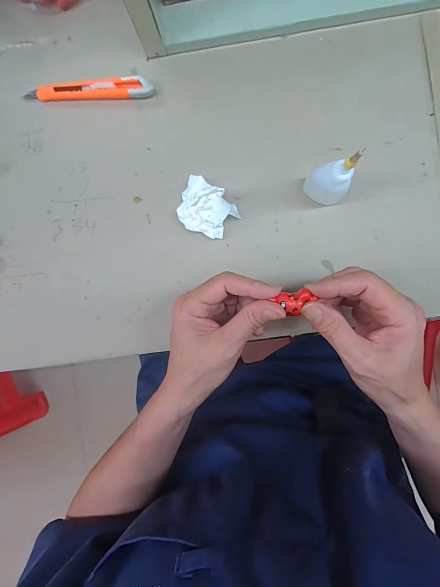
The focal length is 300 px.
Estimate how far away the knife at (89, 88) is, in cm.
30.6
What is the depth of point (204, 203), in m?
0.274
